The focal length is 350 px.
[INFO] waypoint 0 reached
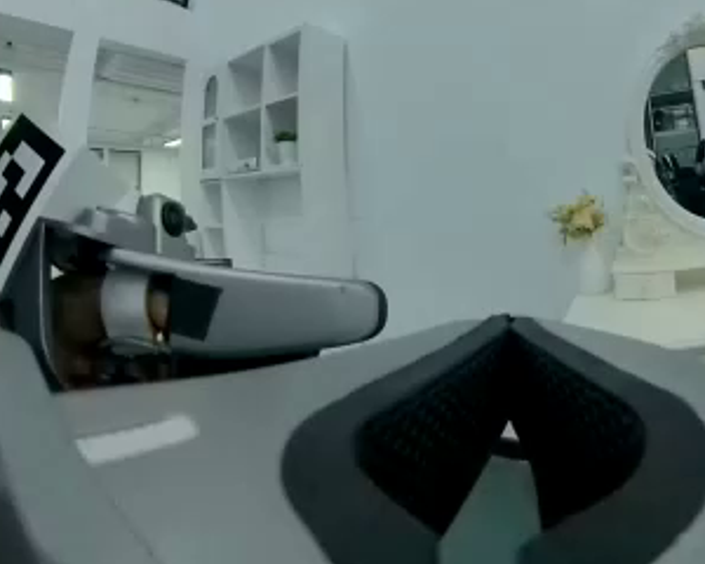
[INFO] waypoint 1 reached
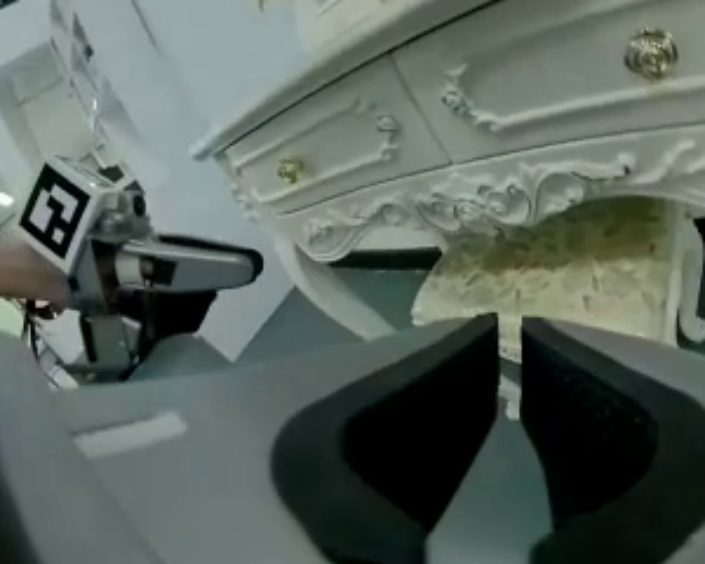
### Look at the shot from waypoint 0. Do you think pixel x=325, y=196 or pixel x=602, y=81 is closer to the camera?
Pixel x=602, y=81.

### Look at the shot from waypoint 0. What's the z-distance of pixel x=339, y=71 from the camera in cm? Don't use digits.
One hundred fifty-two centimetres.

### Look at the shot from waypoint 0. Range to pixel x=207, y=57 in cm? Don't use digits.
Two hundred forty-two centimetres.

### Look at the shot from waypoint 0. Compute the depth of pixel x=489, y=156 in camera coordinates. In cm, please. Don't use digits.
One hundred thirteen centimetres.

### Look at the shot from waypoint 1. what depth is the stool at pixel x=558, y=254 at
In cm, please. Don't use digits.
Thirty-nine centimetres.

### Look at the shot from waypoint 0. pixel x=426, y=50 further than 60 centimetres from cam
Yes.

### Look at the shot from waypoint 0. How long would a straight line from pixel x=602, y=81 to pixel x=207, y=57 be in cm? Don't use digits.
Two hundred sixty-nine centimetres.

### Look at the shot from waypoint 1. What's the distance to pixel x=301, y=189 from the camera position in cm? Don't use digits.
Forty-seven centimetres.

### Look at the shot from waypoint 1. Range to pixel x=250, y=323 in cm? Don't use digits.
One hundred seventy-eight centimetres.

